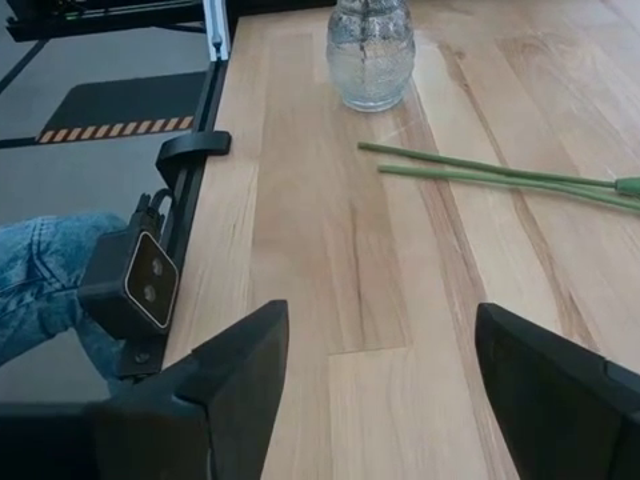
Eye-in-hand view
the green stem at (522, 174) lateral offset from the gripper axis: right: 11.7cm
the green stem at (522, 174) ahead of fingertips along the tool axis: 21.2cm
